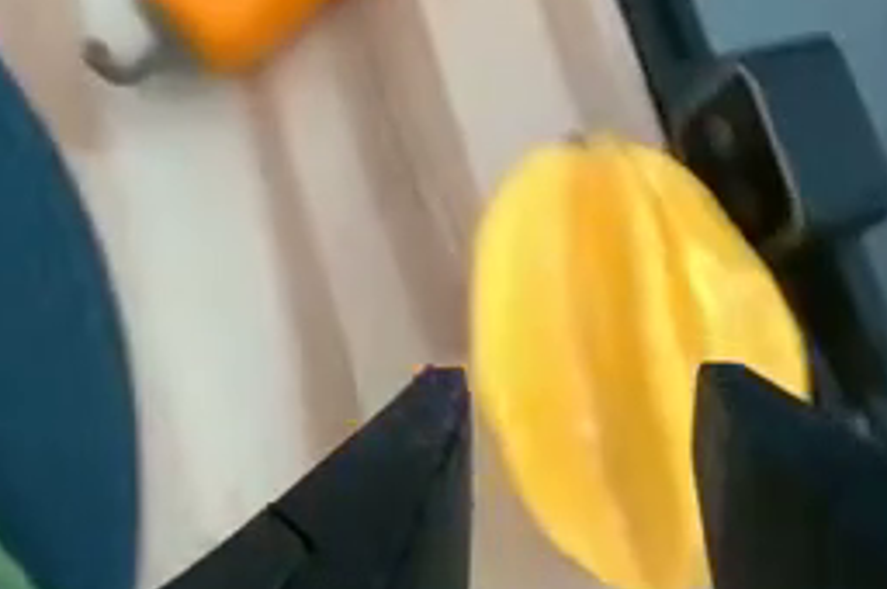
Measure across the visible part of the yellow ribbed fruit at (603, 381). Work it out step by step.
Real span ~ 8.0 cm
Endpoints: (531, 515), (705, 192)
Span in pixels = sqrt((705 - 531)**2 + (515 - 192)**2) = 367 px
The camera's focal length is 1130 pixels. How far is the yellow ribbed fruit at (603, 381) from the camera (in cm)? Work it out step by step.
Distance from the camera = focal length * real span / span in pixels = 1130 * 8.0 / 367 = 24.6 cm
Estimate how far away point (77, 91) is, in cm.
28.8
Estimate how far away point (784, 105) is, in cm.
25.8
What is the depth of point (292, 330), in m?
0.278
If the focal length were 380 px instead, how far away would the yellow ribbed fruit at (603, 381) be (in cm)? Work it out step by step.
Distance from the camera = focal length * real span / span in pixels = 380 * 8.0 / 367 = 8.3 cm
